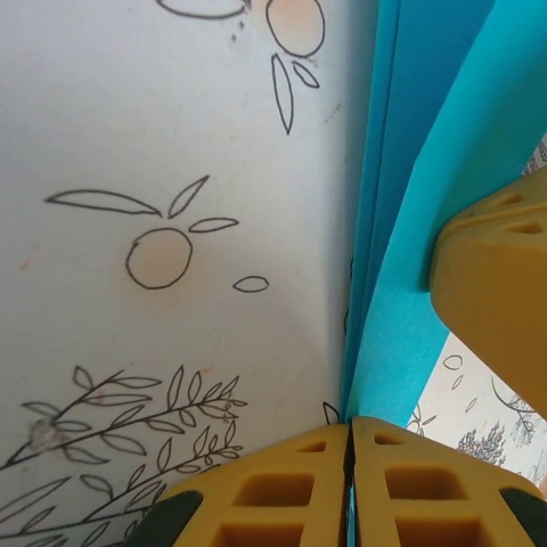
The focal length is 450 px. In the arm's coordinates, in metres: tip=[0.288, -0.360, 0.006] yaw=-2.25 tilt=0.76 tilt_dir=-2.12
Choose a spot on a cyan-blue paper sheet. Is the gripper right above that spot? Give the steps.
Cyan-blue paper sheet: at (532, 48)
Where the gripper would land: (345, 438)
Error right in the picture: about 0.026 m
Error up in the picture: about 0.073 m
Picture right, in the arm's axes = (cos(yaw), sin(yaw)) = (cos(-2.25), sin(-2.25)) = (-0.628, -0.778)
Picture up, in the arm's axes = (-sin(yaw), cos(yaw)) = (0.778, -0.628)
Move = error right * picture right + error up * picture up = 0.026 * (-0.628, -0.778) + 0.073 * (0.778, -0.628) = (0.040, -0.066) m
Target = tip + move = (0.288, -0.360) + (0.040, -0.066) = (0.328, -0.426) m
Length of the move = sqrt(0.040^2 + (-0.066)^2) = 0.077 m
Lined up (within 0.02 m)? 0.077 >= 0.02, so no
